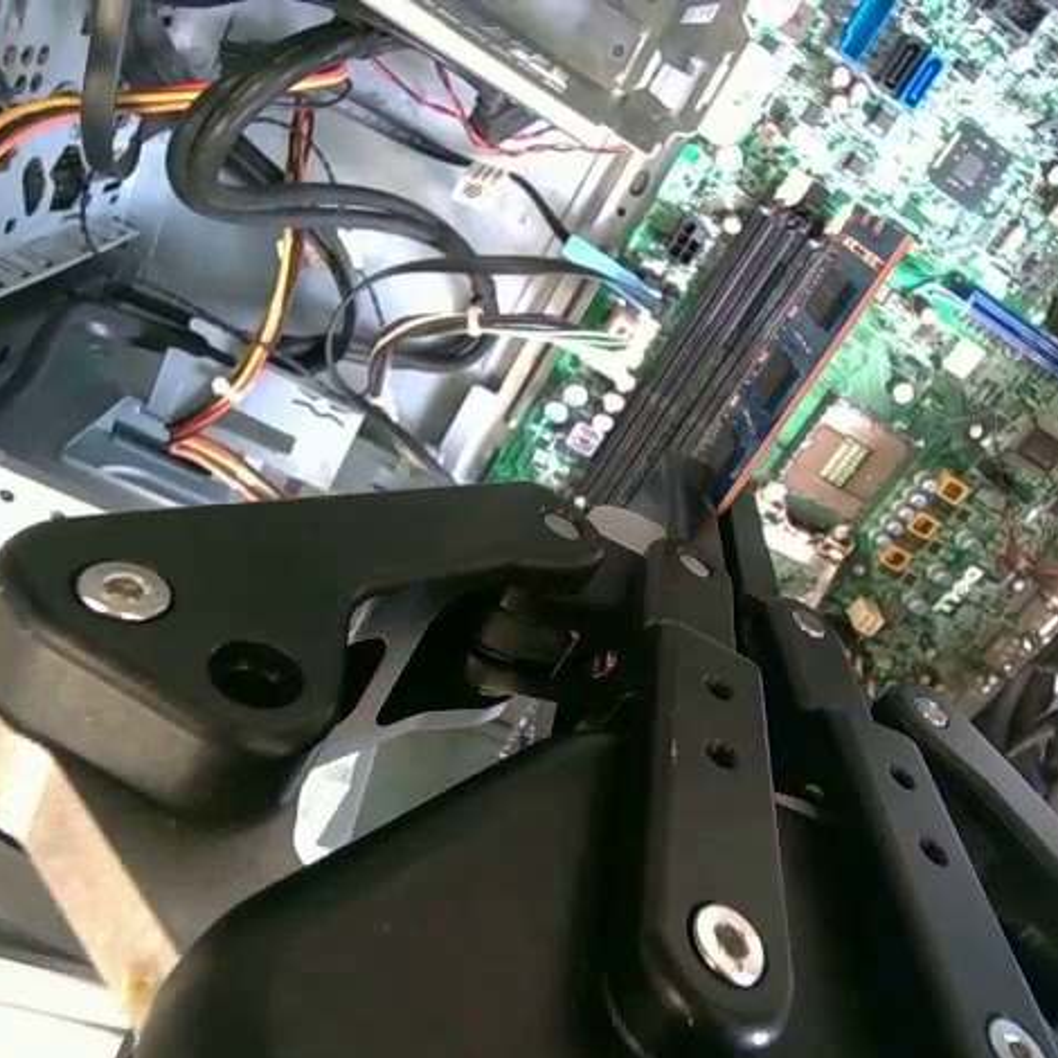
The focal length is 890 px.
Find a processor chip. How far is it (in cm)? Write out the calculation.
Pixel: (969, 169)
Edges: (945, 148), (996, 186)
Size in the image = sqrt((996 - 945)**2 + (186 - 148)**2) = 64 px
True size ~ 2.3 cm
Depth = focal length * true size / size in the image = 890 * 2.3 / 64 = 32.0 cm
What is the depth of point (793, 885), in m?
0.079
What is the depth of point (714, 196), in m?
0.302
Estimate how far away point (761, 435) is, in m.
0.148
